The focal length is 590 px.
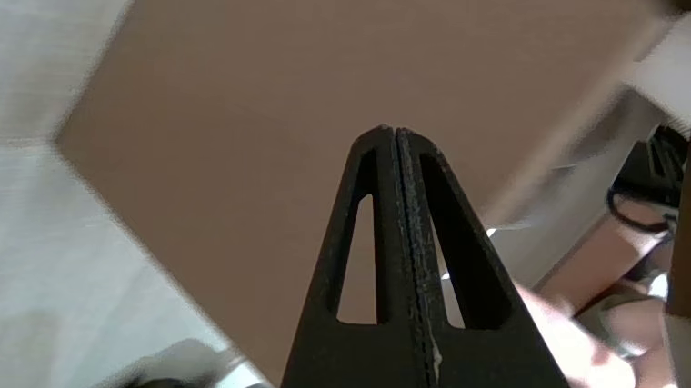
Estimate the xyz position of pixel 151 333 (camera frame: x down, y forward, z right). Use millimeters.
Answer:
(83, 352, -115)

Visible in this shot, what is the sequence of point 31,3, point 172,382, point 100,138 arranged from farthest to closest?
point 172,382, point 100,138, point 31,3

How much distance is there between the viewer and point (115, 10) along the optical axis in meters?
0.158

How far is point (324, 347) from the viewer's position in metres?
0.077

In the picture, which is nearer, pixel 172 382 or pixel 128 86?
pixel 128 86

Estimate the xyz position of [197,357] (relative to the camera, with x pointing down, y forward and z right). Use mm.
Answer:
(130, 477, -119)

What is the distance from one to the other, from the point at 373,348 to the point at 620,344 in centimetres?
150.7

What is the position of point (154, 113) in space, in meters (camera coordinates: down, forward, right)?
(-0.025, 0.183, -0.060)

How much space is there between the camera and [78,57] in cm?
15.9

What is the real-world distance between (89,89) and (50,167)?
2.7 centimetres

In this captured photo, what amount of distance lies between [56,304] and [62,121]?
100 millimetres

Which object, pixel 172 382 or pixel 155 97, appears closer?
pixel 155 97

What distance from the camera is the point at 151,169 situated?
0.189m

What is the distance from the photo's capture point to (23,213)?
185 mm

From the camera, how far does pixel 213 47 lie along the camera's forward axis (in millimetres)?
174

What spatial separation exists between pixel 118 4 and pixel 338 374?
0.127 meters

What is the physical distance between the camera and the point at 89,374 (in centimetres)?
31.8

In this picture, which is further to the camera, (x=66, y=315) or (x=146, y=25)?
(x=66, y=315)

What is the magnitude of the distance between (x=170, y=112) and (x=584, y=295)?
4.994 ft

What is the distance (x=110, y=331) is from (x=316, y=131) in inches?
7.62

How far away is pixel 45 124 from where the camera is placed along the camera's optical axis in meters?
0.166

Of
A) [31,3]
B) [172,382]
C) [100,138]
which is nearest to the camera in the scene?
[31,3]

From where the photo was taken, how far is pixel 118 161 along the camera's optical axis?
0.190 m
